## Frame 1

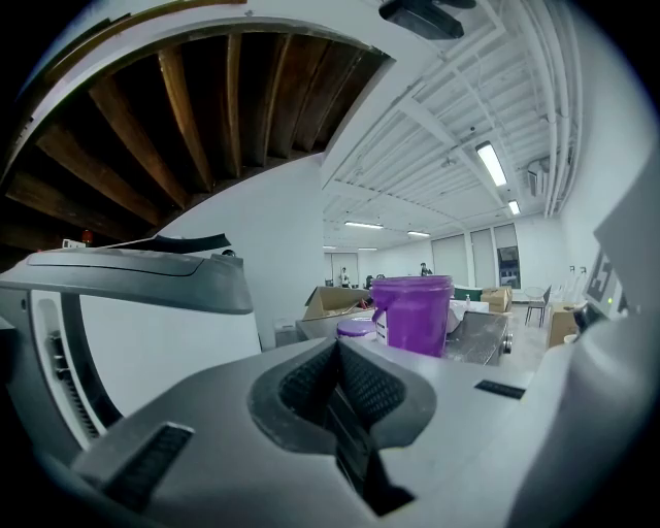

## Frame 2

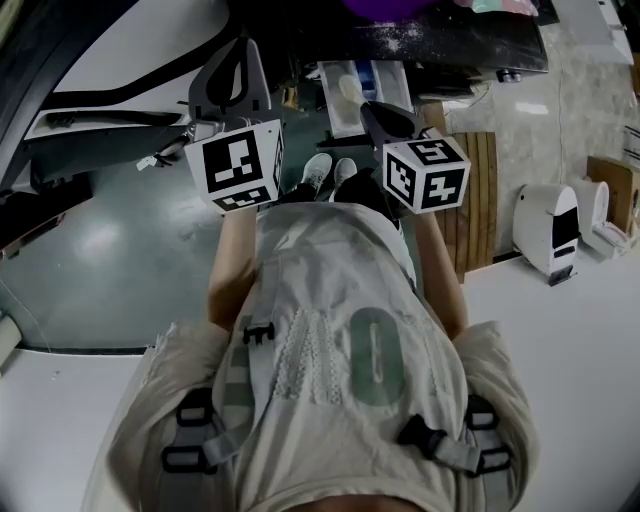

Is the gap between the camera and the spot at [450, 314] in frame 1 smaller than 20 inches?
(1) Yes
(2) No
1
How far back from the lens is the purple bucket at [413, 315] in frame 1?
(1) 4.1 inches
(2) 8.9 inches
2
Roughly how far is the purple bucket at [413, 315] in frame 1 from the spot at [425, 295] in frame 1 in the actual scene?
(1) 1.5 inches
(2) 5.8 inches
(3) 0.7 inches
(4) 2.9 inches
1
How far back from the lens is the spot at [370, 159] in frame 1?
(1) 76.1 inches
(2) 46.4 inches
1
